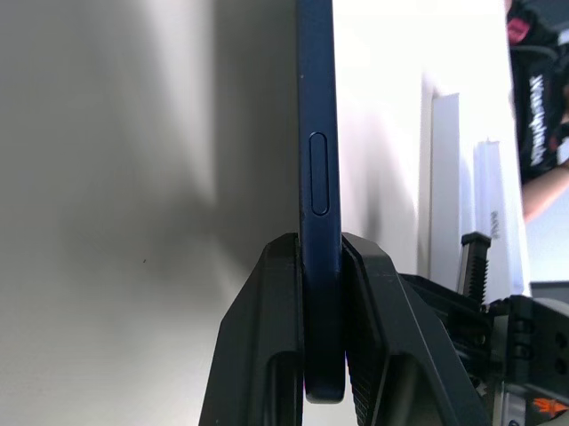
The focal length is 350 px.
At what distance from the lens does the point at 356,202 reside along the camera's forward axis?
18.0 centimetres

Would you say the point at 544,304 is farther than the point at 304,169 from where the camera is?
Yes

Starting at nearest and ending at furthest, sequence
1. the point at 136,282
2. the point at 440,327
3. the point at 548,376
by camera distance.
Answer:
the point at 440,327 → the point at 136,282 → the point at 548,376

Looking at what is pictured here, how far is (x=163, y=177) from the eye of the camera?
0.314ft

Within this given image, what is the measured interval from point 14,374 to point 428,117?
289mm

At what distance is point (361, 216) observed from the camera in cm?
18.3

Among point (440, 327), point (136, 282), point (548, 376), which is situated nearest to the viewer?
point (440, 327)

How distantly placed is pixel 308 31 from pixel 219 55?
40mm

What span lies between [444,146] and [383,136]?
0.099m

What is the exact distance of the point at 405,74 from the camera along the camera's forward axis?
0.785ft

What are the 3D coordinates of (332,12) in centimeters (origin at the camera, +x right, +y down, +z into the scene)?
(1.2, -4.9, 8.4)

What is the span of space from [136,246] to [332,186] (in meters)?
0.053

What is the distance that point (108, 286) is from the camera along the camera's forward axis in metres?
0.085

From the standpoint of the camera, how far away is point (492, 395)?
16.2cm

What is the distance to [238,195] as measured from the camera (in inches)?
4.53

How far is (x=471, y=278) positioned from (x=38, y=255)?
20.9cm

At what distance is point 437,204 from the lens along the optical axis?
0.891 ft

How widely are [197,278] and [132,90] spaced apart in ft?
0.179

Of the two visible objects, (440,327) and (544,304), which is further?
(544,304)

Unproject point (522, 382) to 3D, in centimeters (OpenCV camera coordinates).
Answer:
(10.7, 7.6, 15.6)

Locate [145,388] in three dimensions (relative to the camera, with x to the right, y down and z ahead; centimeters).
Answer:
(-3.6, 4.5, 8.9)

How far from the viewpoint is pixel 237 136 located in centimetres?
11.6
